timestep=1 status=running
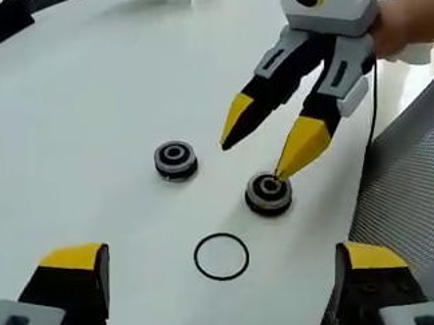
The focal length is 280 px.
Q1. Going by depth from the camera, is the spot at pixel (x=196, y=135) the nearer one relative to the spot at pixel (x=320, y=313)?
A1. No.

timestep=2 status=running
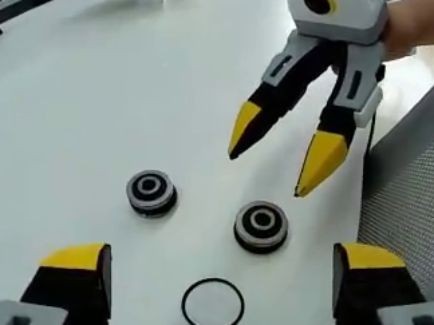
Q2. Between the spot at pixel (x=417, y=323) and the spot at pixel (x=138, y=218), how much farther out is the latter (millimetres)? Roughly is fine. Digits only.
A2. 190

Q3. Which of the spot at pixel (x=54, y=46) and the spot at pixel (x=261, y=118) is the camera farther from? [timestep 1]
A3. spot at pixel (x=54, y=46)

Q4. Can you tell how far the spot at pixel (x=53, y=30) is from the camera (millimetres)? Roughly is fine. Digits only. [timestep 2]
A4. 622

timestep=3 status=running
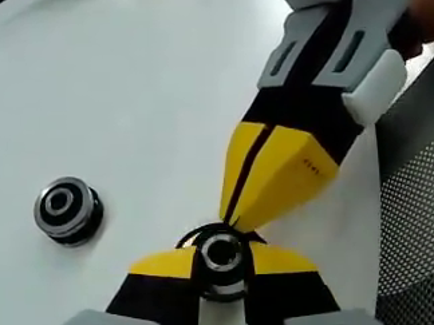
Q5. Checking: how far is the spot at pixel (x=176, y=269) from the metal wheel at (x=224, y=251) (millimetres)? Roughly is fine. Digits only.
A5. 41

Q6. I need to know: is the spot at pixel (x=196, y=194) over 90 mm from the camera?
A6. Yes.

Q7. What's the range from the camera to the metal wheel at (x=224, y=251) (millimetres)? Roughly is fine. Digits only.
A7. 133

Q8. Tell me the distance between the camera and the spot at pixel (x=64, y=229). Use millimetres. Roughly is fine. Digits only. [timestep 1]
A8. 238

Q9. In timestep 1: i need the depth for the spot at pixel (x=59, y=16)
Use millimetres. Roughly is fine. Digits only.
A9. 760

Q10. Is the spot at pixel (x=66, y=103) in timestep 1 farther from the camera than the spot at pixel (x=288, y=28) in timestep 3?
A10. Yes.

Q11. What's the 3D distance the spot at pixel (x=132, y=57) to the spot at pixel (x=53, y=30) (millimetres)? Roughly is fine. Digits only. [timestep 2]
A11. 380

